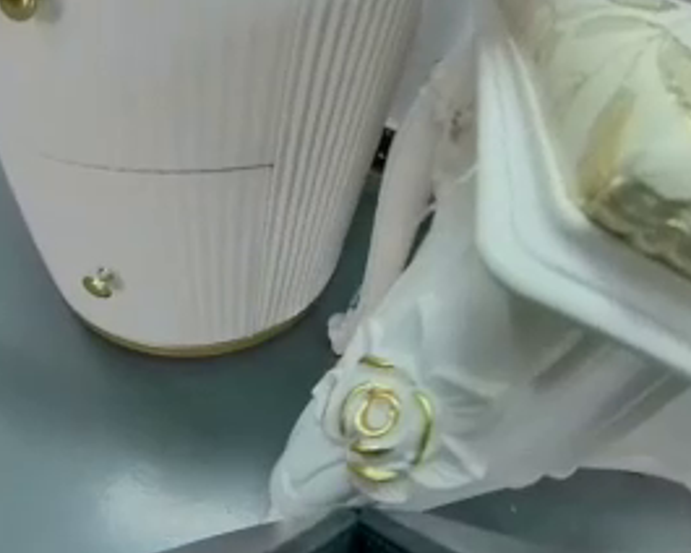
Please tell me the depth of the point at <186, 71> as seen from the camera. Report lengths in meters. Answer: Depth: 0.185 meters.
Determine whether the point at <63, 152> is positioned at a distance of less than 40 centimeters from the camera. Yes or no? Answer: yes
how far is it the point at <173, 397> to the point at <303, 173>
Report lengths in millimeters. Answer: 261 millimeters
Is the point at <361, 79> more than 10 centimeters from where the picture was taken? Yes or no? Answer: yes
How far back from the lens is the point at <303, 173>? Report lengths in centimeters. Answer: It's 27.7 centimeters away.
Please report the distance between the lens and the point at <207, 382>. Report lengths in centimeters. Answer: Estimated at 39.0 centimeters.
